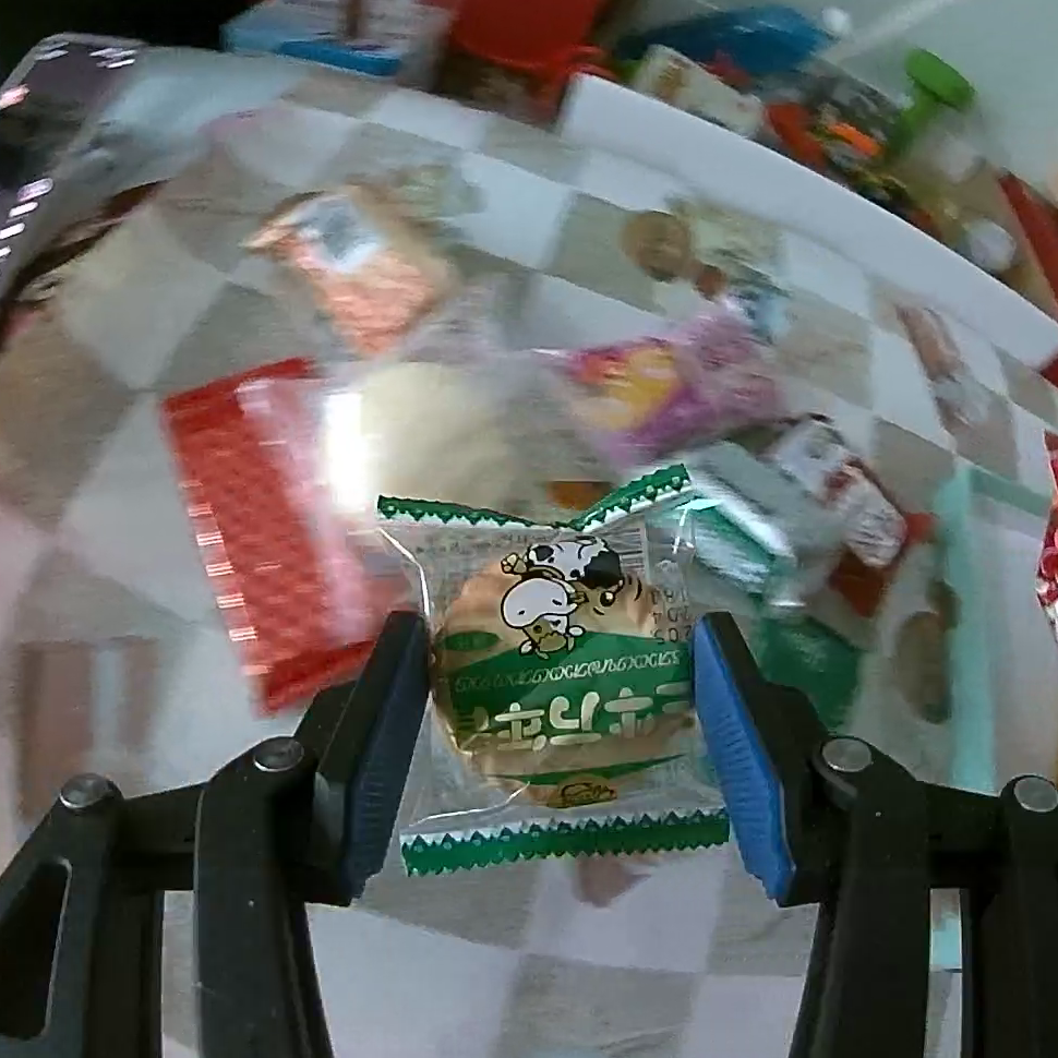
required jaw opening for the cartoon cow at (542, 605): 0.5 inches
